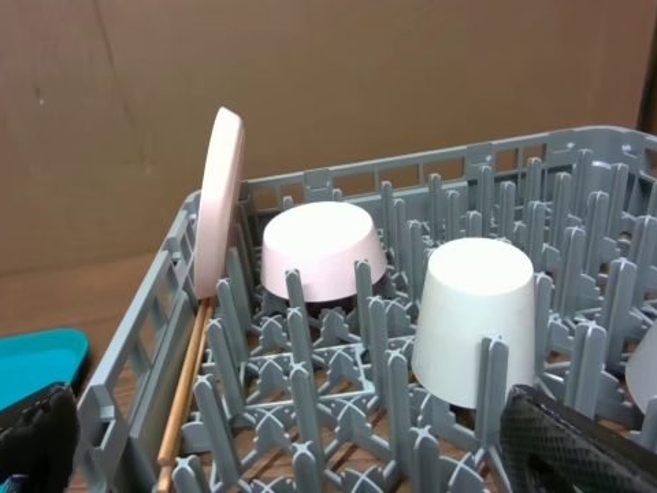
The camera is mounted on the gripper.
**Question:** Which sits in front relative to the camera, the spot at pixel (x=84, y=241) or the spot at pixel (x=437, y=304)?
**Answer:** the spot at pixel (x=437, y=304)

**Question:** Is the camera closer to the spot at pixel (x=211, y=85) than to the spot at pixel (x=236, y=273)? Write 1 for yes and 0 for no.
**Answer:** 0

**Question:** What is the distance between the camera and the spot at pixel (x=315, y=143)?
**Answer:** about 58.3 cm

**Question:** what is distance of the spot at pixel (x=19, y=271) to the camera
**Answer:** about 60.3 cm

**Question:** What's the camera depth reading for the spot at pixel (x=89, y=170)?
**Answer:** about 55.5 cm

